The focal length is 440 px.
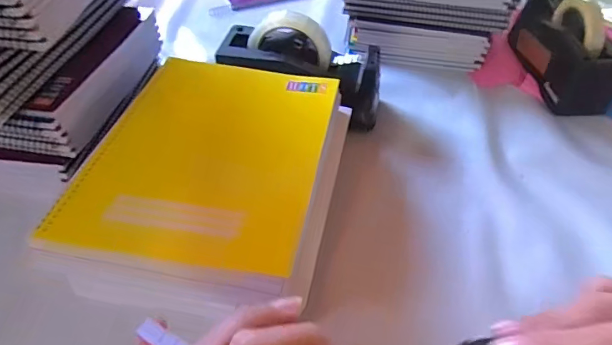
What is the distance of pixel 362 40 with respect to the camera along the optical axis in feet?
2.16

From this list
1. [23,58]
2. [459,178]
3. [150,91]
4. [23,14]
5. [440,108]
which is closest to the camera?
[23,14]

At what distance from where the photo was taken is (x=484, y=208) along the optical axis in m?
0.48

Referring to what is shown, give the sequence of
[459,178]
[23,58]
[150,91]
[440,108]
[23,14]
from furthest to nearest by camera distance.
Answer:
[440,108] > [459,178] > [150,91] > [23,58] > [23,14]

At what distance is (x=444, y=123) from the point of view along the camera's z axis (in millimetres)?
572

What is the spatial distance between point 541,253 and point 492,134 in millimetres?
173

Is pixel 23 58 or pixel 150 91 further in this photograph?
pixel 150 91

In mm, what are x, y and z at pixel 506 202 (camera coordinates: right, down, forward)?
(228, 34, 487)

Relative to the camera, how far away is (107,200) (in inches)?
15.03

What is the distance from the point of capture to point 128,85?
0.51m

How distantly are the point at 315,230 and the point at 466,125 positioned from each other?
28.2 centimetres

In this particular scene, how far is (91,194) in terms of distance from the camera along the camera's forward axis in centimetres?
38.3

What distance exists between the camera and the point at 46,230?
366mm

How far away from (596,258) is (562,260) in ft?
0.12

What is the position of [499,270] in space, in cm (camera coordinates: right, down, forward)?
(19.5, 9.8, 43.5)

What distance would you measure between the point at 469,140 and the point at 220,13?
1.559ft

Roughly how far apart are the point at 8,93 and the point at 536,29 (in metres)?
0.65

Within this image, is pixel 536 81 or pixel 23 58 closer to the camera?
pixel 23 58

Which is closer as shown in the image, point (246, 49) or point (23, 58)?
point (23, 58)

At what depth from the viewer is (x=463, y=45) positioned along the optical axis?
2.097 feet

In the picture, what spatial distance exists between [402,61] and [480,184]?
248 mm

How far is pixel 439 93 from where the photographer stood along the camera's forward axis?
2.005ft

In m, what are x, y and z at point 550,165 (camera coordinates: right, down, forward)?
(0.300, -0.008, 0.519)
